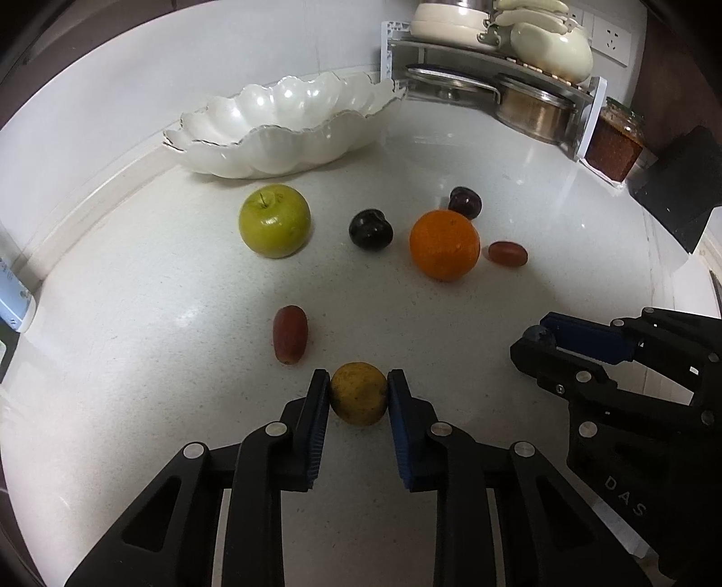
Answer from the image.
<question>what depth is the yellow fruit seen at (359, 400) at</question>
<answer>around 0.104 m</answer>
<question>Can you tell how far the surface at (318, 167) is from the camera?</question>
<answer>around 0.253 m</answer>
<question>Depth difference? the surface at (242, 310) vs. the surface at (258, 426).</question>
<answer>around 0.039 m</answer>
